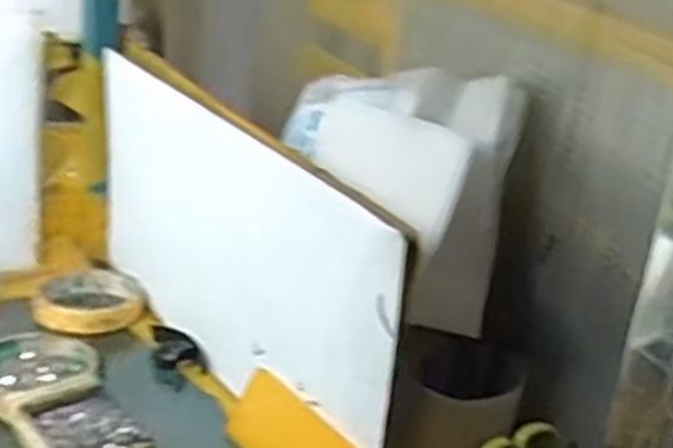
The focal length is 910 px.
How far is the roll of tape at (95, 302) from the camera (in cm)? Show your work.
Edge pixels: (31, 302), (146, 302)
True size ≈ 9.7 cm
Size in pixels = 146 - 31 = 115 px
Distance from the camera = focal length × true size / size in pixels = 910 × 9.7 / 115 = 76.8 cm
